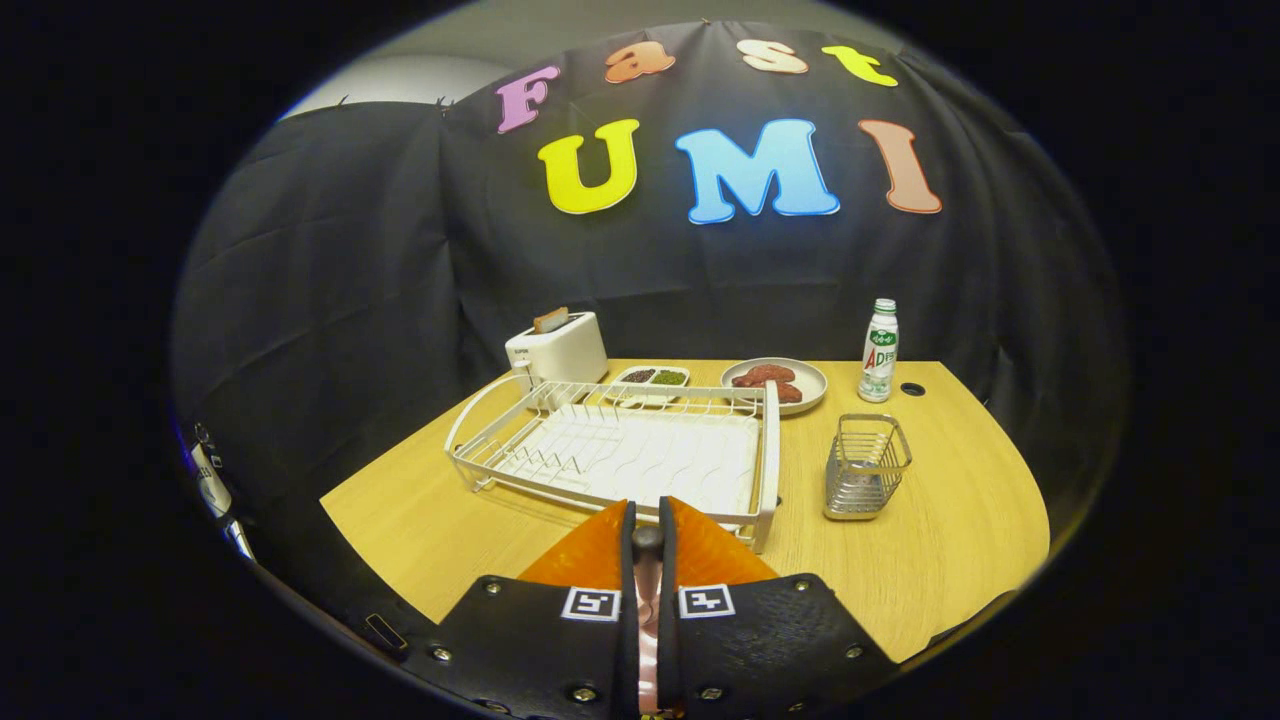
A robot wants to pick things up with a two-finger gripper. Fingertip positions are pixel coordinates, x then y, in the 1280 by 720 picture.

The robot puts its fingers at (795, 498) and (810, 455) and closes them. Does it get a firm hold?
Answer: No

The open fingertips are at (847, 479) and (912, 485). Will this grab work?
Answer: No

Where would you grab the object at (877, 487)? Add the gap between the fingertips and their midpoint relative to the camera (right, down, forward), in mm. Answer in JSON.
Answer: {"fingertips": [[829, 433], [894, 434]], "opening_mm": 84, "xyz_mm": [243, 80, 311]}

